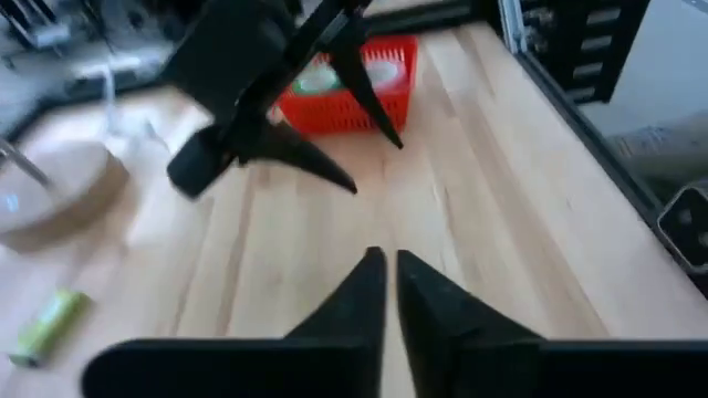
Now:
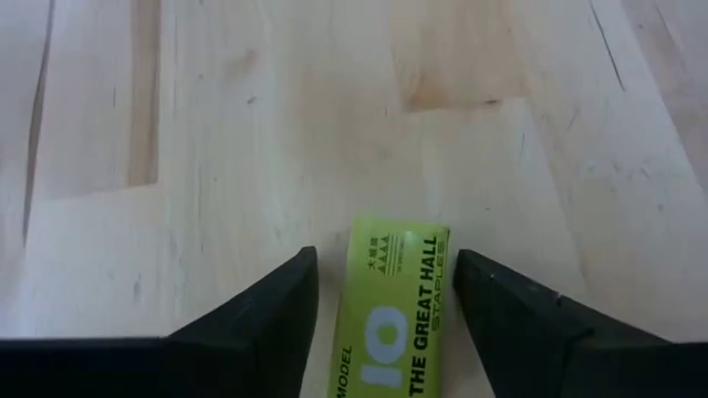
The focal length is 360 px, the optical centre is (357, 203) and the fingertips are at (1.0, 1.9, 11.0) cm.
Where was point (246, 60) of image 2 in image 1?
[276, 282]
